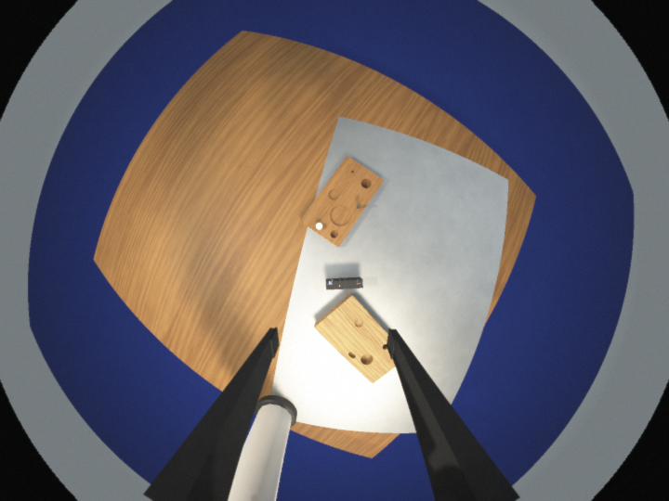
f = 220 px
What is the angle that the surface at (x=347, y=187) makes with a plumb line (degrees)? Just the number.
90
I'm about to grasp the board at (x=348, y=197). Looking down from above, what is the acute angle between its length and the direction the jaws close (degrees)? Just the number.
56
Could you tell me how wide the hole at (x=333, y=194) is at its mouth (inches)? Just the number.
0.7
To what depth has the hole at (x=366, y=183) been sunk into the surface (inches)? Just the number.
0.5
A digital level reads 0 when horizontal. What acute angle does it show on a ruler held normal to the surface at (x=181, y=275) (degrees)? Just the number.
90
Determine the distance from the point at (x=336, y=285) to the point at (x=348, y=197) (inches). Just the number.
5.8
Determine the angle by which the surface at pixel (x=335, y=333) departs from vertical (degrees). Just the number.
90
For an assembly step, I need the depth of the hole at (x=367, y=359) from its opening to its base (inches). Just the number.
0.5
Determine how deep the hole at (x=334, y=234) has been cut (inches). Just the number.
0.3
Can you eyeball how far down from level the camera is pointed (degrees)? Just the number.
89
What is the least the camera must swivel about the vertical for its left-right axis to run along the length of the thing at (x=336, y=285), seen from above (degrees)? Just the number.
3
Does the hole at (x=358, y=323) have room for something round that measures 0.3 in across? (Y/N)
Y
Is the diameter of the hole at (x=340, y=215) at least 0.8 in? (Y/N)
Y
